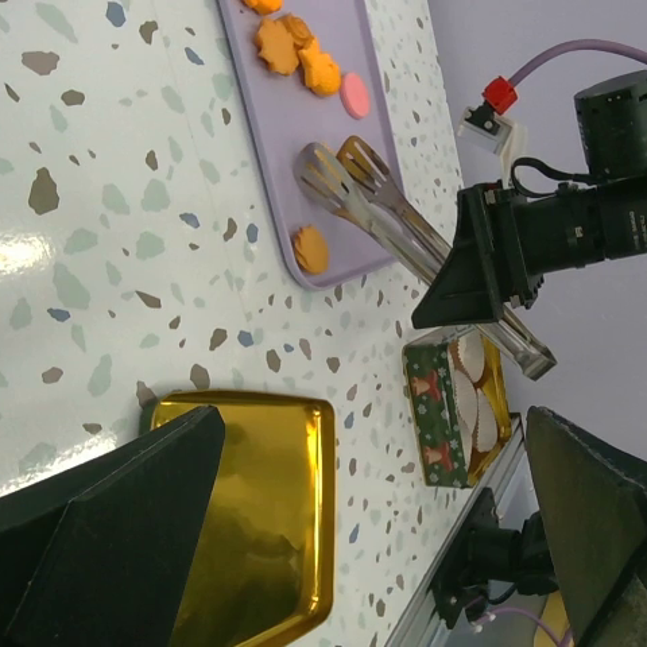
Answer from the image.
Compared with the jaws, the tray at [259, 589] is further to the left in the image.
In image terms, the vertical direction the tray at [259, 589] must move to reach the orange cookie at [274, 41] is up.
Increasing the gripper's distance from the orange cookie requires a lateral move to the right.
